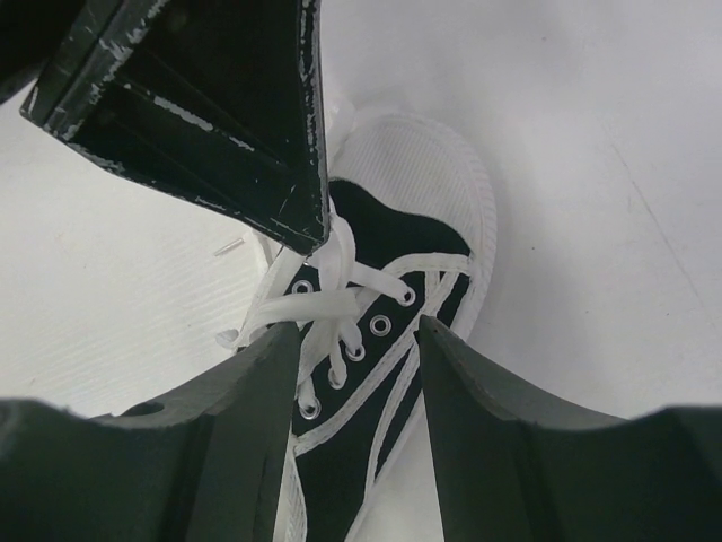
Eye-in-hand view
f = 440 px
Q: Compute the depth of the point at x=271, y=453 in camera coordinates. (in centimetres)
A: Approximately 11 centimetres.
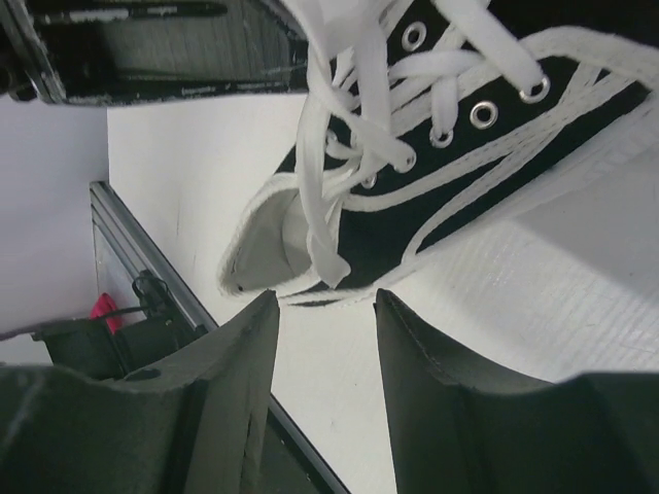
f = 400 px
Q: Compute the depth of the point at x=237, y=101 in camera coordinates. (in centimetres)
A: Approximately 31 centimetres.
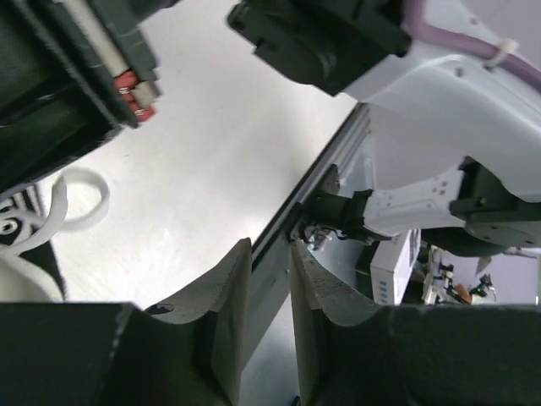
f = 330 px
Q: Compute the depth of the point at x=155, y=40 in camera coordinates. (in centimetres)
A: Approximately 29 centimetres.
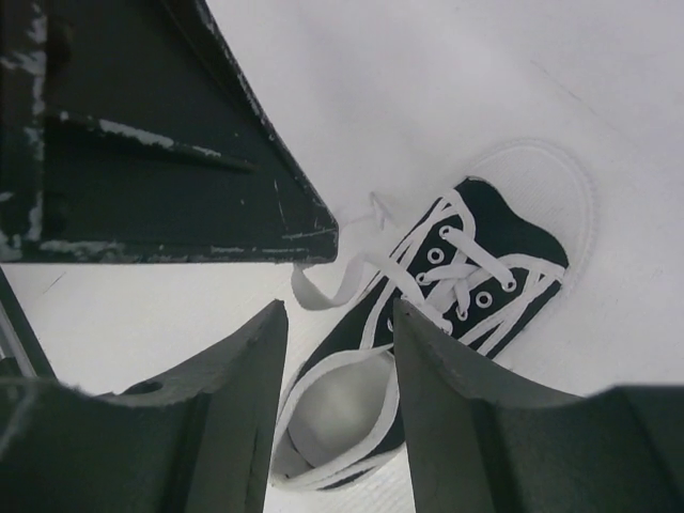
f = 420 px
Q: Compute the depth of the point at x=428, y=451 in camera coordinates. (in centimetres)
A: Approximately 9 centimetres.
